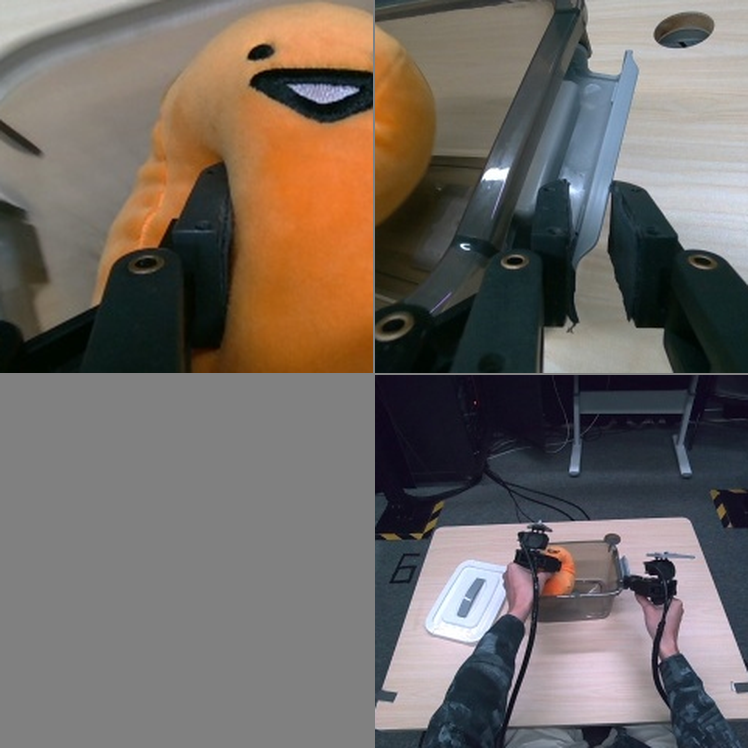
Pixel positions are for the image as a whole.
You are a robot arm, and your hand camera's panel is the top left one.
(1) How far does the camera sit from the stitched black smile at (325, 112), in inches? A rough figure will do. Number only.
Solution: 3
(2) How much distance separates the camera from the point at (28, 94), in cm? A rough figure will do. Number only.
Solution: 26
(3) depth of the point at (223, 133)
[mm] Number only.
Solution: 95
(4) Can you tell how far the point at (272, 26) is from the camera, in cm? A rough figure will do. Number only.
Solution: 10
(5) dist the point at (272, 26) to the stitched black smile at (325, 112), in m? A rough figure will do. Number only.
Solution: 0.03
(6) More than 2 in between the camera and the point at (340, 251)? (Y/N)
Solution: Y
